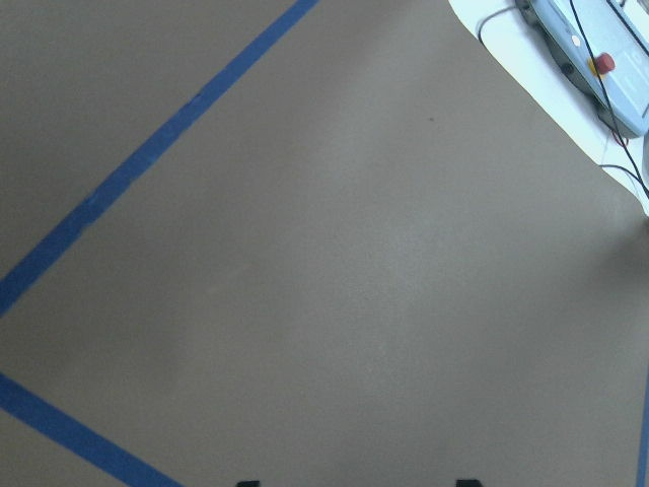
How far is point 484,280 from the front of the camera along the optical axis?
0.325 metres

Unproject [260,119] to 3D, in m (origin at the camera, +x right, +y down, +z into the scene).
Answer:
(-0.038, -0.074, 0.276)

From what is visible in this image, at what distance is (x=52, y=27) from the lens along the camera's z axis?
0.231 metres

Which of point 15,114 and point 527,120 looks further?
point 527,120

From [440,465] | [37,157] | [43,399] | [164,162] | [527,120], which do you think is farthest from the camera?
[527,120]

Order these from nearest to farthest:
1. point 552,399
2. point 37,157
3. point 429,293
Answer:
point 37,157, point 429,293, point 552,399

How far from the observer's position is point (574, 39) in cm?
65.9

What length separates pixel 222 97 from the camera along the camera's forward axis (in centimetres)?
26.7

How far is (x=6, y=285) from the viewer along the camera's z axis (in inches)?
7.53

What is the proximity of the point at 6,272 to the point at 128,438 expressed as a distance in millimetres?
85

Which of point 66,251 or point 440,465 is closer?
point 66,251

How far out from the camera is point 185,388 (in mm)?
212

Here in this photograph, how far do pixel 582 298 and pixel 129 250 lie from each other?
33.4cm

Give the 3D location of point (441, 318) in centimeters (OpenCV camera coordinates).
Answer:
(7.3, 4.5, 29.7)

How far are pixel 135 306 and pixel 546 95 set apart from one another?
0.627 m

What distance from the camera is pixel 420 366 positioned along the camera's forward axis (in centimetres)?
27.8

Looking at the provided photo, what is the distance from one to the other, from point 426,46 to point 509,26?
0.361 m

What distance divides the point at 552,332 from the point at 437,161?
14.9 centimetres

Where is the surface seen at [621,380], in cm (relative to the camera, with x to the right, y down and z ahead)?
(22.9, 10.4, 36.3)

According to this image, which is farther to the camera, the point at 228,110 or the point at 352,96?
the point at 352,96

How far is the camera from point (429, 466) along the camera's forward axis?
0.261 meters

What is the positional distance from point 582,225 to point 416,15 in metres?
0.224

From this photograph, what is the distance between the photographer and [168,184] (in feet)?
0.777
